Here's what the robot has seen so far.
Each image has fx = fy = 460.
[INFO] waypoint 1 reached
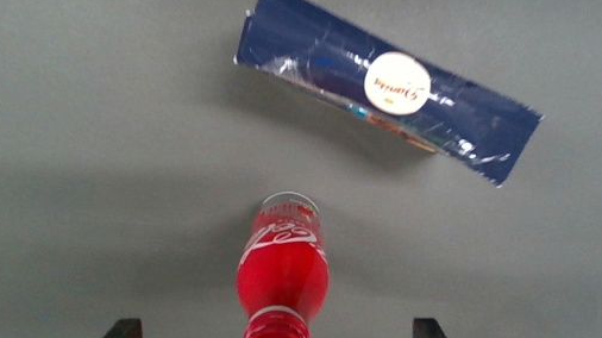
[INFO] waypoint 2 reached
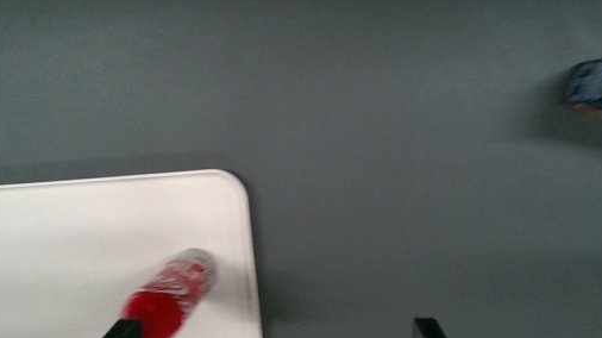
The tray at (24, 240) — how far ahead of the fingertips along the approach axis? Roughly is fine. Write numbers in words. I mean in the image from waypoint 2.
thirty-three centimetres
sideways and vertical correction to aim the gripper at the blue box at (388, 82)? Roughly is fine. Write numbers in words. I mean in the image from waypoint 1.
right five centimetres, then up nine centimetres
